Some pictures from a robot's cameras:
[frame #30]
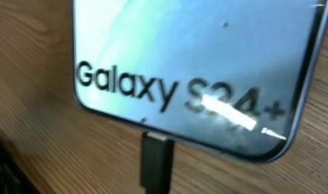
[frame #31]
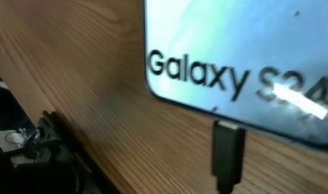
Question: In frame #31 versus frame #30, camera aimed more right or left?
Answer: left

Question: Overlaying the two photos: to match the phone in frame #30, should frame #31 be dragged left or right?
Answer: left

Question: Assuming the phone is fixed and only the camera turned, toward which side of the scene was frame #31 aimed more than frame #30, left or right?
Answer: left

